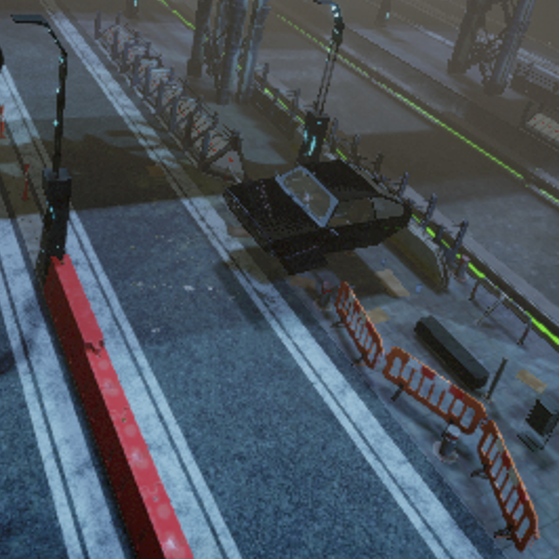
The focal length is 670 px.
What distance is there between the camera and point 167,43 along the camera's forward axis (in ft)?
89.9

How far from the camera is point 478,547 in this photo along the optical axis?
11.7 m

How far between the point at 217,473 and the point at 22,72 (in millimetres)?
16594

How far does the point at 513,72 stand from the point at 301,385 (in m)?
27.1

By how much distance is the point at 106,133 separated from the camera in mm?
19870

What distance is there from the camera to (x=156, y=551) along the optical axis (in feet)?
32.2

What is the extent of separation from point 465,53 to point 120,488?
27.3 meters

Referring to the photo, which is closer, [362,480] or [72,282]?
[362,480]

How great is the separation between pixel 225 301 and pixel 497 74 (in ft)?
67.8

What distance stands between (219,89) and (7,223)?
992 centimetres

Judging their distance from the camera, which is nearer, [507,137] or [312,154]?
[312,154]

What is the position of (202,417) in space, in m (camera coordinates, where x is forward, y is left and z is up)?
(12.45, 1.35, -2.26)

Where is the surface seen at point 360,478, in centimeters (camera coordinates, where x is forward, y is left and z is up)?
(1221, -133, -315)

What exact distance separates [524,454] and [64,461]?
8.15m

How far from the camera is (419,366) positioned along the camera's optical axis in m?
13.3

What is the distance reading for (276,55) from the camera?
3222 centimetres

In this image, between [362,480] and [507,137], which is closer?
[362,480]

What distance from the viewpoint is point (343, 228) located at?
14807 millimetres

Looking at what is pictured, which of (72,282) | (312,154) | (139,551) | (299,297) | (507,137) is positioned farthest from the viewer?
(507,137)

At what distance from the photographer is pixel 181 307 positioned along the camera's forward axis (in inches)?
572

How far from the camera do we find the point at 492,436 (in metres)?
12.4

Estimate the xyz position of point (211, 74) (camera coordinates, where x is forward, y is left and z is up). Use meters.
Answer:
(25.09, 2.67, 8.02)

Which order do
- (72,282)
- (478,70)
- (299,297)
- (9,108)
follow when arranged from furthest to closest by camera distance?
1. (478,70)
2. (9,108)
3. (299,297)
4. (72,282)
